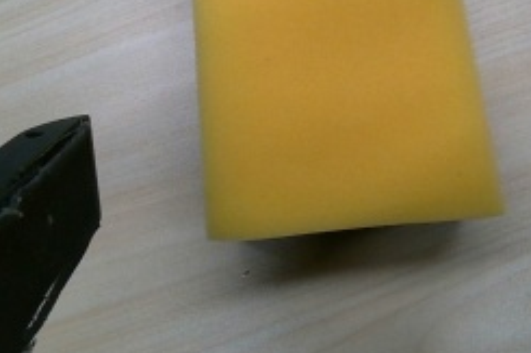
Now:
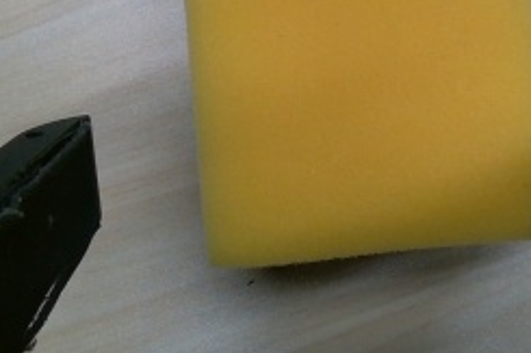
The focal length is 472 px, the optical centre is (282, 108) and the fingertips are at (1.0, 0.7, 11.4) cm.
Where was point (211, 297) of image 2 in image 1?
[210, 286]
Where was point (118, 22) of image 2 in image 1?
[142, 55]
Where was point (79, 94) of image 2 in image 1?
[108, 113]
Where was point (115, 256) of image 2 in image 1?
[131, 249]
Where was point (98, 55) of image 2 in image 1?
[125, 81]
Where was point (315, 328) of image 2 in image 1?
[302, 313]
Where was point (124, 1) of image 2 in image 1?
[148, 38]
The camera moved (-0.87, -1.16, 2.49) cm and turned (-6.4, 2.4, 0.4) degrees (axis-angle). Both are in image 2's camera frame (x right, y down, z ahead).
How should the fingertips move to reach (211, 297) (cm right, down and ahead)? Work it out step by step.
In image 1: (210, 286)
Lens distortion: small
Without the rotation = (210, 286) rotated by (6.4, -2.4, -0.4) degrees = (194, 230)
Parallax in y = 230 - 297 = -67 px
Pixels from centre = 230 - 108 = 122 px
Depth = (focal length * move down - pixels from centre * move ahead) / parallax = (472 * (-1.16) - 122 * 2.49) / (-67) = (-547.52 - 303.78) / (-67) = -851.3 / (-67) = 12.7 cm
Right of the camera = (x - centre x) * depth / focal length = (211 - 282) * 12.7 / 472 = -1.9 cm
Down from the camera = (y - centre y) * depth / focal length = (297 - 108) * 12.7 / 472 = 5.1 cm
From the fingertips = (right, down, depth) - fingertips = (-1.9, 5.1, 12.7) - (1.0, 0.7, 11.4) = (-2.9, 4.4, 1.3) cm
If I closed now, would that point be between the fingertips? no
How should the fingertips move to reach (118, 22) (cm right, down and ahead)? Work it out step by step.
In image 1: (142, 55)
Lens distortion: small
Without the rotation = (142, 55) rotated by (6.4, -2.4, -0.4) degrees = (117, 1)
Parallax in y = 1 - 22 = -21 px
Pixels from centre = 1 - 108 = -107 px
Depth = (focal length * move down - pixels from centre * move ahead) / parallax = (472 * (-1.16) - (-107) * 2.49) / (-21) = (-547.52 - (-266.43)) / (-21) = -281.09 / (-21) = 13.4 cm
Right of the camera = (x - centre x) * depth / focal length = (118 - 282) * 13.4 / 472 = -4.7 cm
Down from the camera = (y - centre y) * depth / focal length = (22 - 108) * 13.4 / 472 = -2.4 cm
From the fingertips = (right, down, depth) - fingertips = (-4.7, -2.4, 13.4) - (1.0, 0.7, 11.4) = (-5.7, -3.1, 2.0) cm
If I closed now, would that point be between the fingertips? no
